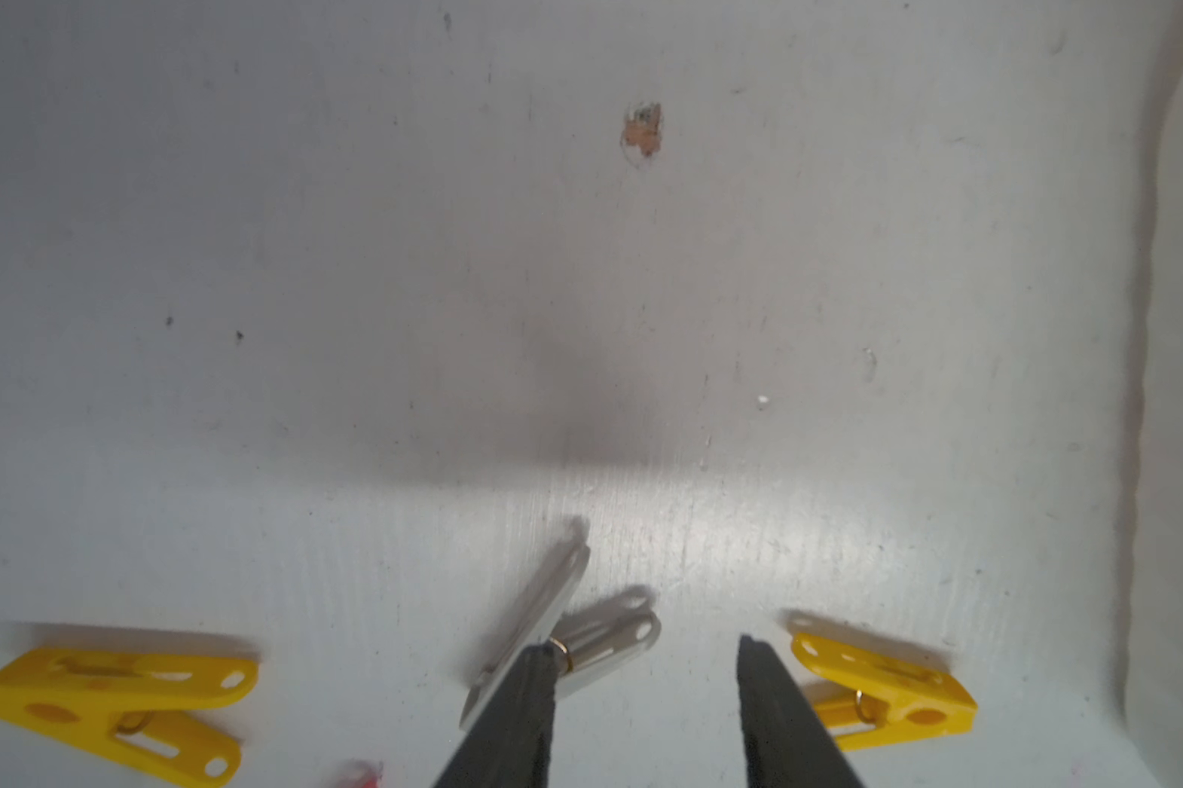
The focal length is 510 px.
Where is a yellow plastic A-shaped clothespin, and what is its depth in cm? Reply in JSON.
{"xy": [906, 698], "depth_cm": 13.8}
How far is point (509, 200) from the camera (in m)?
0.114
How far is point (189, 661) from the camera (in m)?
0.133
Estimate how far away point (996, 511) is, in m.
0.139
